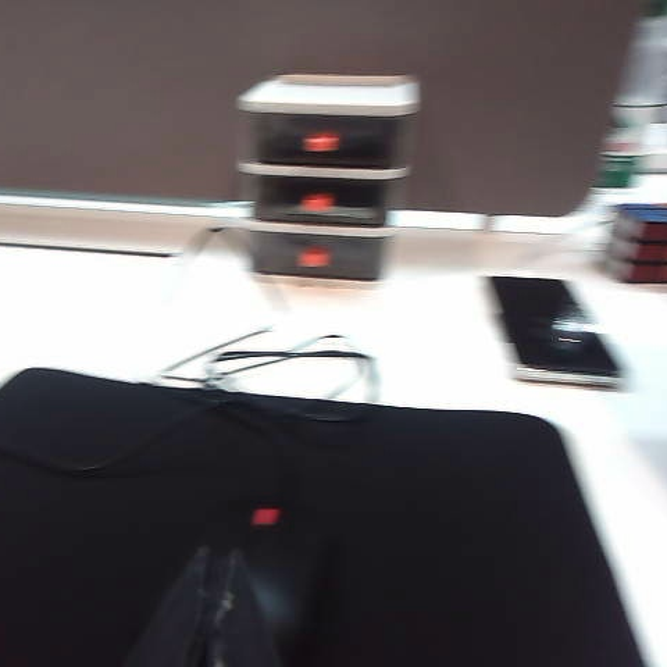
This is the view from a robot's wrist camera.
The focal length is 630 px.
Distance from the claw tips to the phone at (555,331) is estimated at 432 millimetres.
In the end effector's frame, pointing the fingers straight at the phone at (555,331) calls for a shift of 205 millimetres to the right and 164 millimetres down.
